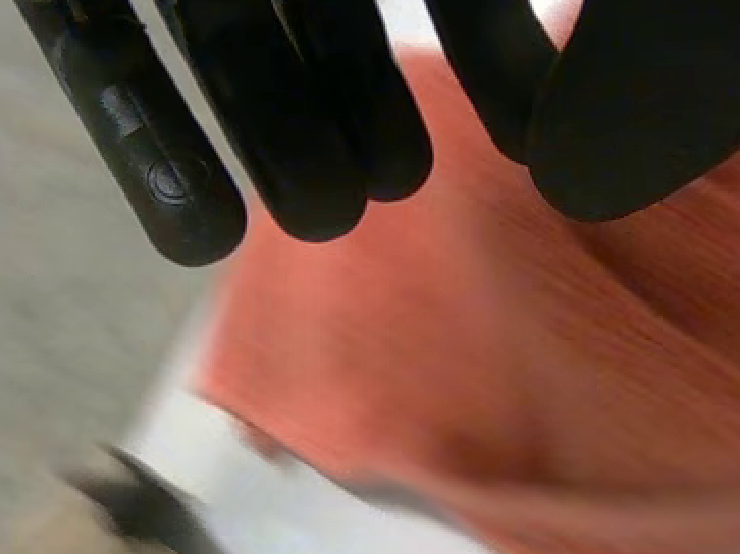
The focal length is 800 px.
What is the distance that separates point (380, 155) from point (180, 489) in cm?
31.8

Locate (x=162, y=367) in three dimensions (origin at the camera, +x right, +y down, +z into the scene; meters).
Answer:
(-0.138, 0.060, 0.541)

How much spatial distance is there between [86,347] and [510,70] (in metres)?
0.438

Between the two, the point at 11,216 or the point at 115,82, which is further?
the point at 11,216

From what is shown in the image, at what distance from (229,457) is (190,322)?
0.612 feet

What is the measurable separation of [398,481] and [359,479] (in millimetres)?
21

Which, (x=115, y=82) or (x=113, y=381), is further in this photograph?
(x=113, y=381)

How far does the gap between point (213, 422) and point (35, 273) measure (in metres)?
0.172

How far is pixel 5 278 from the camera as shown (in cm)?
49.7

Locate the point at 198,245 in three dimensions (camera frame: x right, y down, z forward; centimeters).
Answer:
(-2.6, -0.5, 12.4)

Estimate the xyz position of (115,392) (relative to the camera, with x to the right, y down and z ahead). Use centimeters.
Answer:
(-16.5, 7.5, 52.9)

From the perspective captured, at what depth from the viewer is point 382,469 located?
0.824ft

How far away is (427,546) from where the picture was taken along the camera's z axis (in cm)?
22.7

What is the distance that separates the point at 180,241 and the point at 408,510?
146 millimetres

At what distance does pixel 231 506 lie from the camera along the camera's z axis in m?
0.348

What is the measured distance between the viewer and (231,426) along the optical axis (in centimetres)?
39.5

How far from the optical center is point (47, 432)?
0.513 metres

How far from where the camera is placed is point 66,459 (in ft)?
1.701

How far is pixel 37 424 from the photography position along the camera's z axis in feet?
1.671

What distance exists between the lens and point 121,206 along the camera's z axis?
0.525 meters
